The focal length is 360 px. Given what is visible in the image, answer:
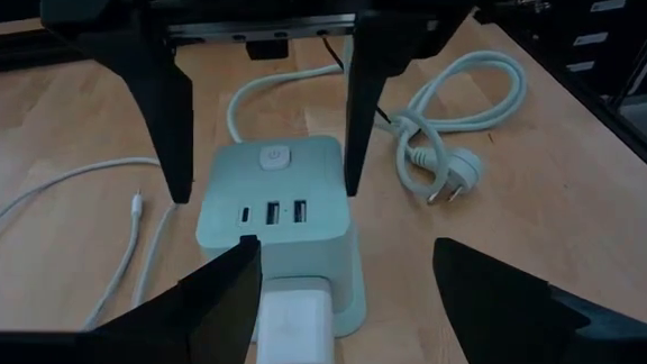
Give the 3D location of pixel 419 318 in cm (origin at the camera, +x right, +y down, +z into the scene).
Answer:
(5.6, 7.9, 21.0)

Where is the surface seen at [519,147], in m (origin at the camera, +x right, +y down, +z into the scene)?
(0.159, -0.028, 0.300)

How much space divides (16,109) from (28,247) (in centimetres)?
22.8

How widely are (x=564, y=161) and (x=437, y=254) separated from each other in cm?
24.2

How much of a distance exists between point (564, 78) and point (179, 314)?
1.364 feet

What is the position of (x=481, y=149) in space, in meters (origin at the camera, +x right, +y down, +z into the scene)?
(0.129, -0.026, 0.302)

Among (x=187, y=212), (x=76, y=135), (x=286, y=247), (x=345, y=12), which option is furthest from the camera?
(x=76, y=135)

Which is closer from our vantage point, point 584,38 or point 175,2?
point 175,2

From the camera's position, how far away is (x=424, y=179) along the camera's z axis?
0.922 ft

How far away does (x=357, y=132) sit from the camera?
176 millimetres

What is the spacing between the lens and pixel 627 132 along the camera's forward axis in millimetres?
302

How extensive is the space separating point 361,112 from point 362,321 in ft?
0.386

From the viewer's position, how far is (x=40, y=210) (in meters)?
0.292

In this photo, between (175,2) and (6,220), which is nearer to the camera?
(175,2)

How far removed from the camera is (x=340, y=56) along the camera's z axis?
0.418m

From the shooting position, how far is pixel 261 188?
170mm

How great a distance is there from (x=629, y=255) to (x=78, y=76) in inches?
22.36

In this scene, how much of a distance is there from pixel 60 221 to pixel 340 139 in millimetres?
240

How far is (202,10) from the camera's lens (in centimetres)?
17.2

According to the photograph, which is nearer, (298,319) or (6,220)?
(298,319)

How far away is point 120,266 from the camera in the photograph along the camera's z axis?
0.247 m

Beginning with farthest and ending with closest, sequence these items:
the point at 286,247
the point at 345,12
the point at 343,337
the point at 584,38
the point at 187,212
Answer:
the point at 584,38 > the point at 187,212 > the point at 343,337 > the point at 345,12 > the point at 286,247

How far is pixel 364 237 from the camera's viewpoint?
0.824 feet
